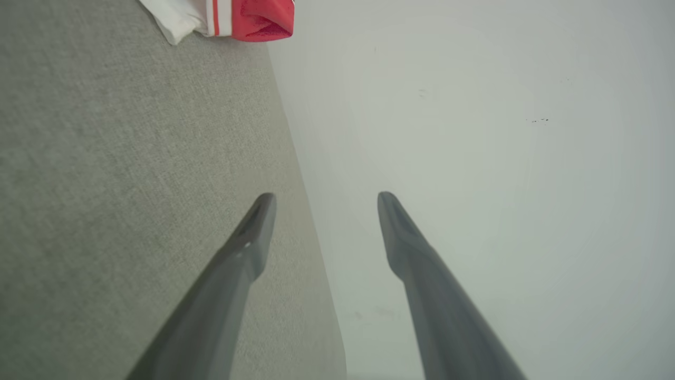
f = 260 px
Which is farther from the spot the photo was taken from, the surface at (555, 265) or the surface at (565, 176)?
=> surface at (555, 265)
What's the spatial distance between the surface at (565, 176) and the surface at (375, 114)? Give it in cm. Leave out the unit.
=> 48.7
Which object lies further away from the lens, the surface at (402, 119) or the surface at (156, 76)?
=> surface at (402, 119)
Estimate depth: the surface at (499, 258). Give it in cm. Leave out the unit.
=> 72.7
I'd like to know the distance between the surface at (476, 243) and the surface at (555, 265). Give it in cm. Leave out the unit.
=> 24.8
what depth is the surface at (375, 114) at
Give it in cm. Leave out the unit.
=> 59.6
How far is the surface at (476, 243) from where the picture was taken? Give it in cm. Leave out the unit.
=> 71.2
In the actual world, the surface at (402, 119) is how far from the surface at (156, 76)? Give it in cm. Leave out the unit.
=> 51.3
